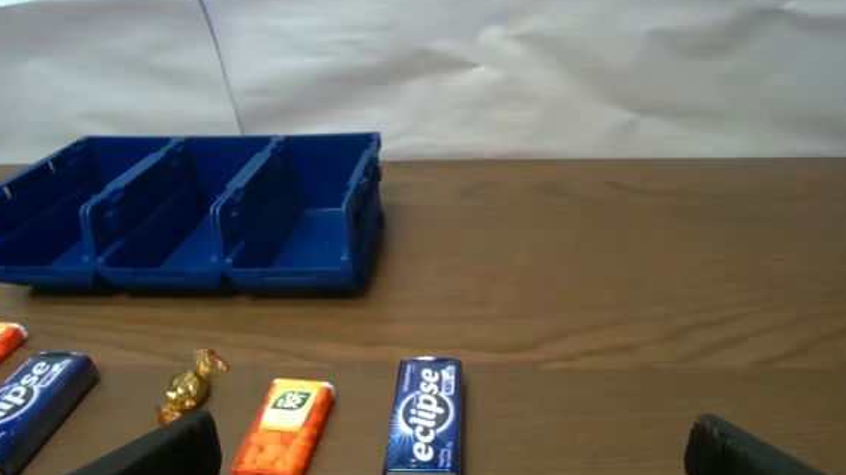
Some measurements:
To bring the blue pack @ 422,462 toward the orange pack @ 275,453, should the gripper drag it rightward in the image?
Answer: no
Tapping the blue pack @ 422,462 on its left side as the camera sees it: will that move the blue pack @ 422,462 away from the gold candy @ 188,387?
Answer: yes
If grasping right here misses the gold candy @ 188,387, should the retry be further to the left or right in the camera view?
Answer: left
